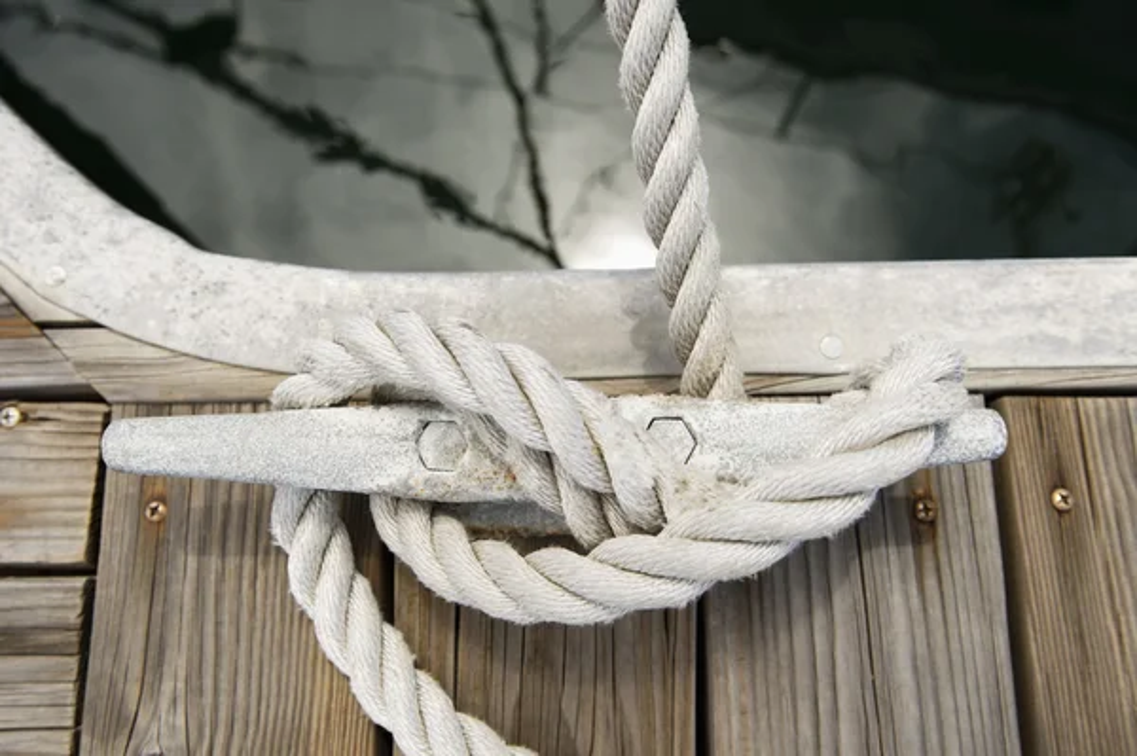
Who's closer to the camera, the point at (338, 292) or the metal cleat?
The metal cleat

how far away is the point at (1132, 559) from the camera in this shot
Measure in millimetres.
About 524 millimetres

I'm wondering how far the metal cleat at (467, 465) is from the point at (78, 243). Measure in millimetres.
About 255 millimetres

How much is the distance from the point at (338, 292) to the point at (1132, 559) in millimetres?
About 402 millimetres

